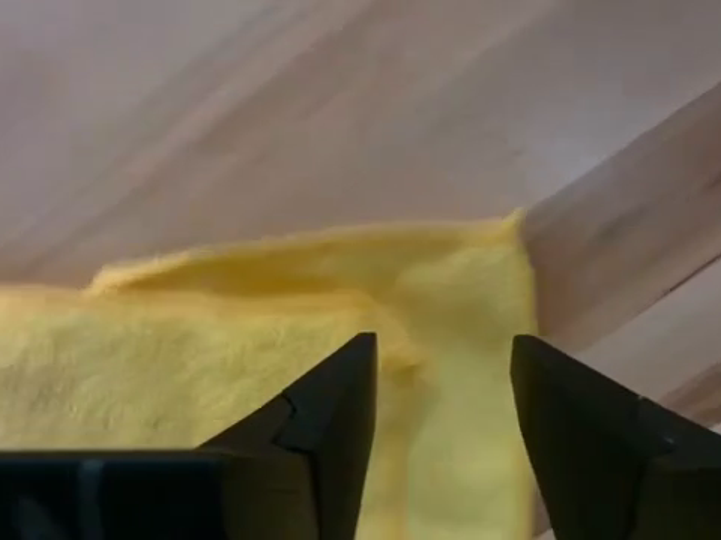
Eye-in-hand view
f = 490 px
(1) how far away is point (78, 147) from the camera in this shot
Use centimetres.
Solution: About 14.8 cm
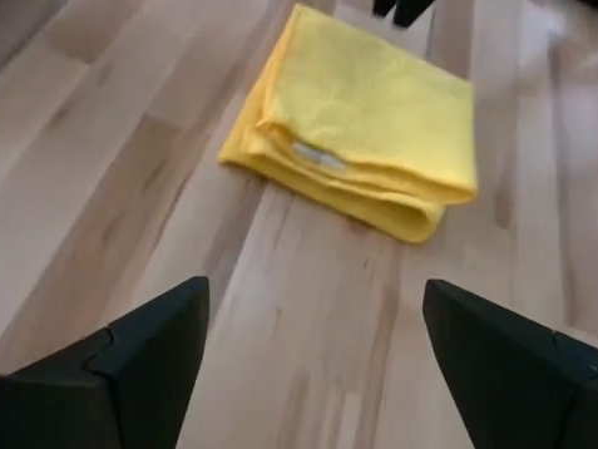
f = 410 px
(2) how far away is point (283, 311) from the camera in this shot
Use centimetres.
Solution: About 22.7 cm
